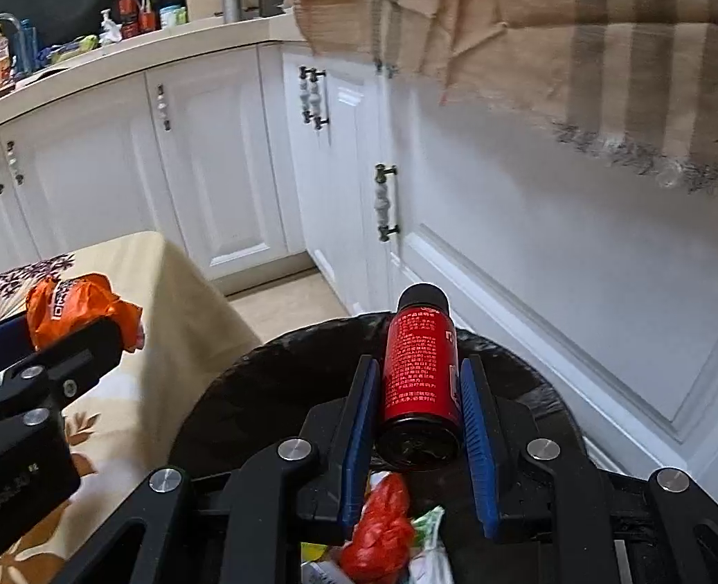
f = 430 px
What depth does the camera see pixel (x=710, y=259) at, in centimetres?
19.9 cm

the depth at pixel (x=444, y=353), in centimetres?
12.5 cm

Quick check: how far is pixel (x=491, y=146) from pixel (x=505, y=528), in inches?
14.4 in

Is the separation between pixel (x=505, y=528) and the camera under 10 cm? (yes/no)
yes

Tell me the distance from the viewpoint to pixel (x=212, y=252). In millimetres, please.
1196 mm

